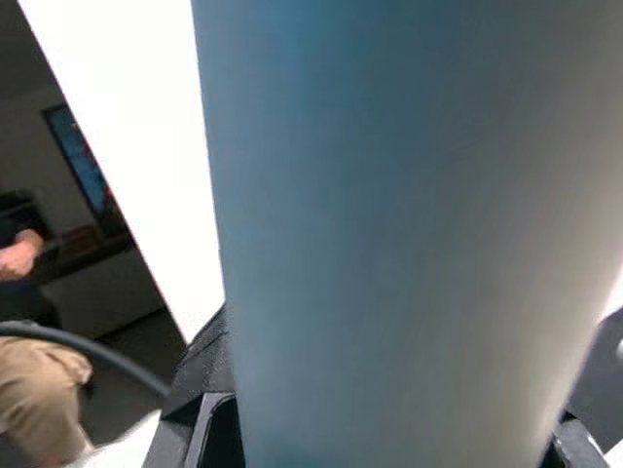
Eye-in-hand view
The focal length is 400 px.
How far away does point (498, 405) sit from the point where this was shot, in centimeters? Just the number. 5.3
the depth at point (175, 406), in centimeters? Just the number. 6.7
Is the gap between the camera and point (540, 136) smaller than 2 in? yes
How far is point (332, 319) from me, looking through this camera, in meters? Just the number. 0.049
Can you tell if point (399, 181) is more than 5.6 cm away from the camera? no
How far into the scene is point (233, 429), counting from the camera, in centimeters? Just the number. 6.7
